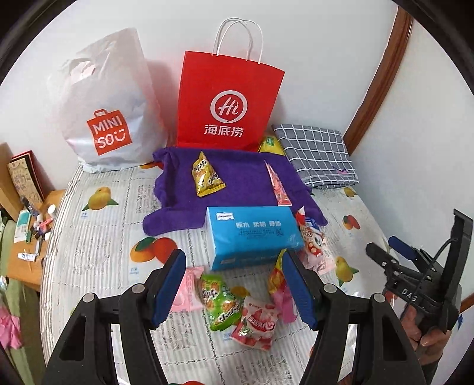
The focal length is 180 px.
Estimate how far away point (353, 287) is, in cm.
29.8
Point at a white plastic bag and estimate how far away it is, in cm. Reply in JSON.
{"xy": [108, 104], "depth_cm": 24.0}
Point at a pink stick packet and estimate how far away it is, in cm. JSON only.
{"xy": [277, 185], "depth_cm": 42.3}
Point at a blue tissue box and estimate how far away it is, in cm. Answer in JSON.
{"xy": [252, 235], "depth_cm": 26.8}
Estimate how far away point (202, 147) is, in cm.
43.8
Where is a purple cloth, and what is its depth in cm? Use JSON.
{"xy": [237, 181], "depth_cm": 43.1}
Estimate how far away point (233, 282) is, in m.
0.271
